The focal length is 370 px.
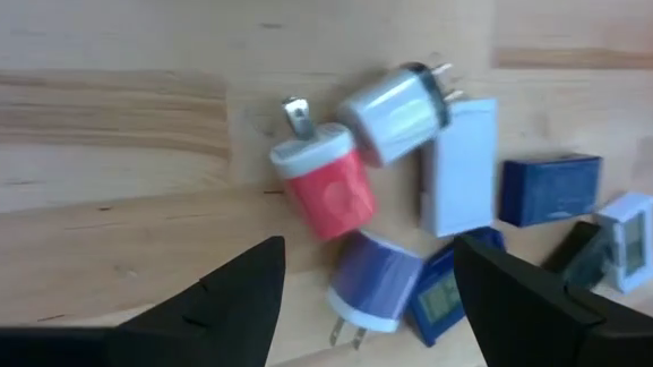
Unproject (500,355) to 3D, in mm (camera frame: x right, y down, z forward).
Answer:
(39, 39, 80)

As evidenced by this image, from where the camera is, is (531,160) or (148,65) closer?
(148,65)

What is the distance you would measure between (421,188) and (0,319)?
17.0cm

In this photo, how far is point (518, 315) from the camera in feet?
0.240

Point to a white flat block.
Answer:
(462, 170)

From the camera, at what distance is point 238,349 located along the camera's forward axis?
0.069m

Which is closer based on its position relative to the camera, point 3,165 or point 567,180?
point 3,165

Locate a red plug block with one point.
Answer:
(325, 189)

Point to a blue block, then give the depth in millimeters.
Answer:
(551, 188), 187 millimeters

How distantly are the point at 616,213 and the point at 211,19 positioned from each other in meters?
0.259

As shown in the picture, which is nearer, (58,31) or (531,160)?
(58,31)

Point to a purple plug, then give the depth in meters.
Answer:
(369, 283), 0.145 meters

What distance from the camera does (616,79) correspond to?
0.700ft

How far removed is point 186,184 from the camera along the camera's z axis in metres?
0.138

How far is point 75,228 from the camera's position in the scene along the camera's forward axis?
0.128m

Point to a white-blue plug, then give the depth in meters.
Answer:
(392, 114), 0.131 meters

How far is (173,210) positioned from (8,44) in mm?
69

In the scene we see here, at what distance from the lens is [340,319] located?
17.7 centimetres

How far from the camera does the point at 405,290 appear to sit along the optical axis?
0.151 metres

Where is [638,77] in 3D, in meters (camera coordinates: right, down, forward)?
(0.196, -0.066, 0.221)

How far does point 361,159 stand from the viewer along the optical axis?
0.139 metres

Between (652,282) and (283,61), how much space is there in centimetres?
33.7
